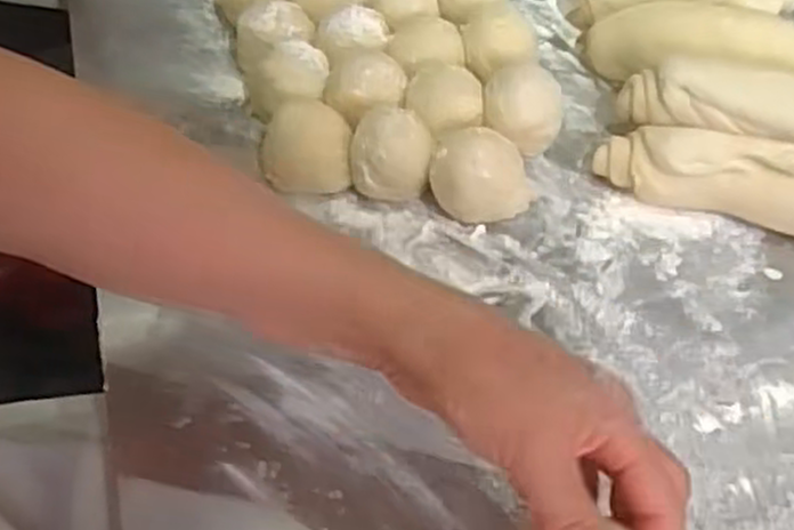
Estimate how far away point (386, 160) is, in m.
0.52
